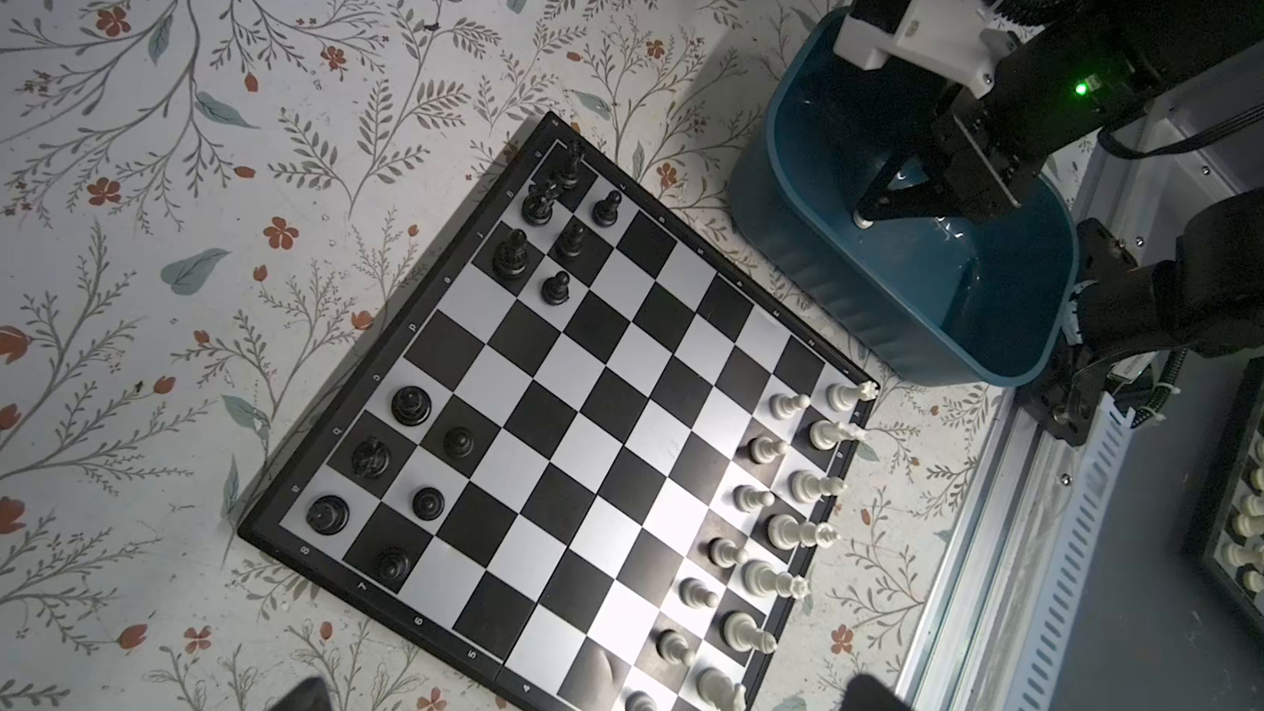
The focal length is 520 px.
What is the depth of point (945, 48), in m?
0.287
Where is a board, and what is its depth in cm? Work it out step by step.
Location: (608, 395)
Opposite edges: (468, 675), (725, 258)
Size in pixels = sqrt((725 - 468)^2 + (675 - 258)^2) = 490 px
True size ≈ 27.8 cm
Depth = focal length * true size / size in pixels = 520 * 27.8 / 490 = 29.5 cm
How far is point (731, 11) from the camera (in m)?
0.394
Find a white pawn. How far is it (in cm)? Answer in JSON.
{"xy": [787, 405], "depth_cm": 32.8}
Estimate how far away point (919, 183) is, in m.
0.380
